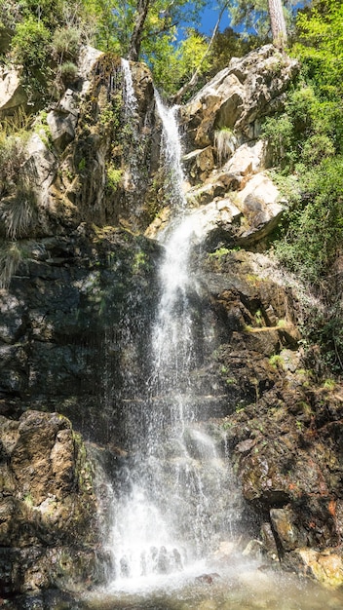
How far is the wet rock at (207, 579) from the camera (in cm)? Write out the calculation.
Endpoints: (196, 580), (219, 577)
Real size ≈ 29.9 cm
Size in the image = √((219 - 196)² + (580 - 577)²) = 23 px
Focal length ≈ 380 px
Depth = focal length · real size / size in the image = 380 · 29.9 / 23 = 494.0 cm
